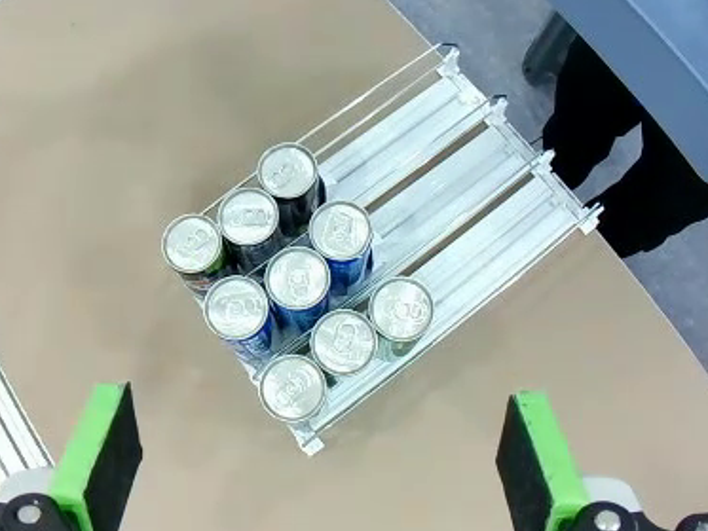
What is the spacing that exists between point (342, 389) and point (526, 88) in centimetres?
132.9

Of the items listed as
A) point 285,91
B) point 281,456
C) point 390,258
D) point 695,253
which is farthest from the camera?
point 695,253

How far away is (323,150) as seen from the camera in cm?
71.4

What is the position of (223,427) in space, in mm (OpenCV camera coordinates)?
(-125, 159, 642)

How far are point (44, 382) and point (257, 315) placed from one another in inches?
11.21

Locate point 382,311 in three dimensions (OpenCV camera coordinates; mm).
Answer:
(22, 36, 529)

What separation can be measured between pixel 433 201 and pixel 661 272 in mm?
1164

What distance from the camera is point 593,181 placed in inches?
65.34

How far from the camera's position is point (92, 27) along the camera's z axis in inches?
29.69

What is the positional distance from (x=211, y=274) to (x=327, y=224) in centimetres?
11.0

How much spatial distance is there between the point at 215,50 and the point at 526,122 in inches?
45.37

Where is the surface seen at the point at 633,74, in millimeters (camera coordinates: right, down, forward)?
(225, -148, 499)

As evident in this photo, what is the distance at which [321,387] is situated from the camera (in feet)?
1.68

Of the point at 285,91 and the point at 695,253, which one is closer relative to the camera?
the point at 285,91

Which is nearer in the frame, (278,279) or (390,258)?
(278,279)

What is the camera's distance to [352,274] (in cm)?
58.0

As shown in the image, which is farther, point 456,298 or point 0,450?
point 0,450

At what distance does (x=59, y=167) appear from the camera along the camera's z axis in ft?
2.32

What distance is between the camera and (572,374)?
2.159ft

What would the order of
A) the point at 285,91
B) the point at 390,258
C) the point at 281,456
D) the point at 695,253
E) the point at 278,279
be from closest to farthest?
the point at 278,279
the point at 281,456
the point at 390,258
the point at 285,91
the point at 695,253

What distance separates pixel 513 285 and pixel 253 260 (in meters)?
0.26

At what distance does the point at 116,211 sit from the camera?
69.5 cm

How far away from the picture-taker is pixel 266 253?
0.60m
